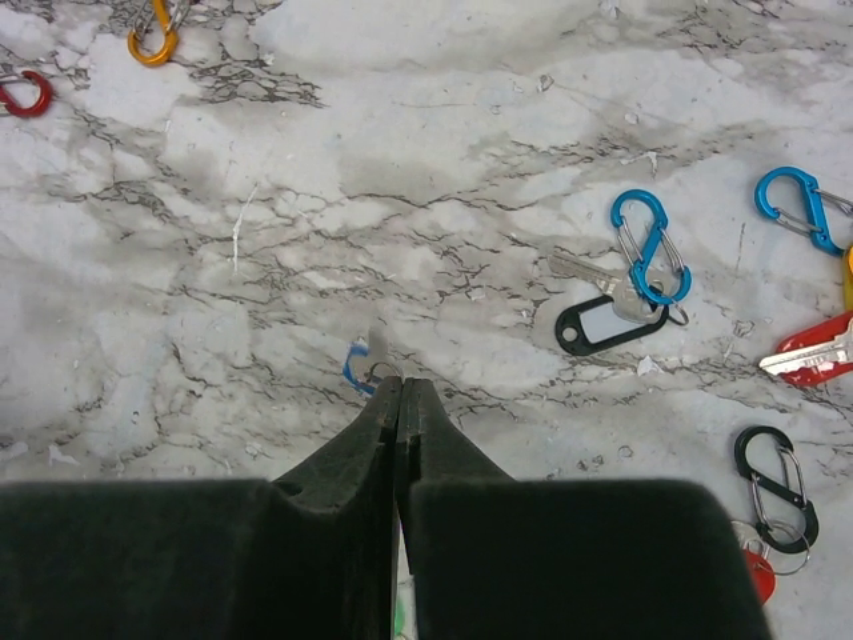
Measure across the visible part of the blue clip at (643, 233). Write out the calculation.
Real span ≈ 5.1 cm
Opposite edges: (626, 193), (672, 303)
Apparent span = √((672 - 626)² + (303 - 193)²) = 119 px
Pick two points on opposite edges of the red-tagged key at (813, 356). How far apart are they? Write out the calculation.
Real span ≈ 2.3 cm
Opposite edges: (803, 330), (824, 382)
Apparent span = √((824 - 803)² + (382 - 330)²) = 56 px
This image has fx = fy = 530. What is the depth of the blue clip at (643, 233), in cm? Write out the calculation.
Distance from the camera = focal length × real span / apparent span = 530 × 5.1 / 119 = 22.7 cm
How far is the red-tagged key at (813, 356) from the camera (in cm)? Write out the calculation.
Distance from the camera = focal length × real span / apparent span = 530 × 2.3 / 56 = 21.8 cm
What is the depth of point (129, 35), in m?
0.255
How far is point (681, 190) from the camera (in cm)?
22.6
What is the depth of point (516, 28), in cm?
23.8
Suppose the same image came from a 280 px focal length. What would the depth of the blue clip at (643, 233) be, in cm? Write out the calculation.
Distance from the camera = focal length × real span / apparent span = 280 × 5.1 / 119 = 12.0 cm
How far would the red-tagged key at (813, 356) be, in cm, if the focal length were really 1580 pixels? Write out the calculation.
Distance from the camera = focal length × real span / apparent span = 1580 × 2.3 / 56 = 64.9 cm
